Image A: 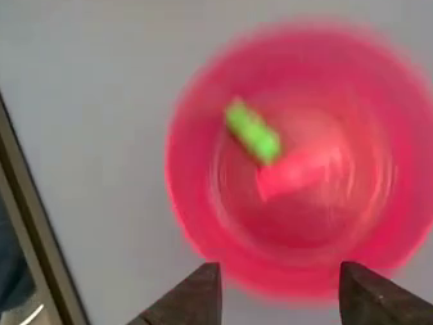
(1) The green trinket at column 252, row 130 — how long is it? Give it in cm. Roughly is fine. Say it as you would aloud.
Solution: three centimetres
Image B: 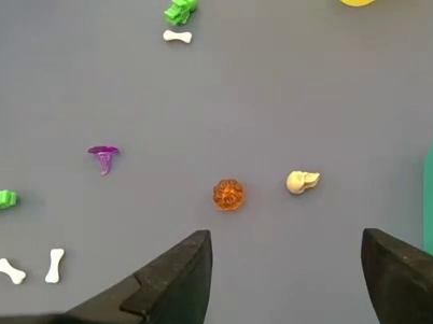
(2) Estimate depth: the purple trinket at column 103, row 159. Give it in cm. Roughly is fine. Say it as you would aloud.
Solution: twenty-eight centimetres
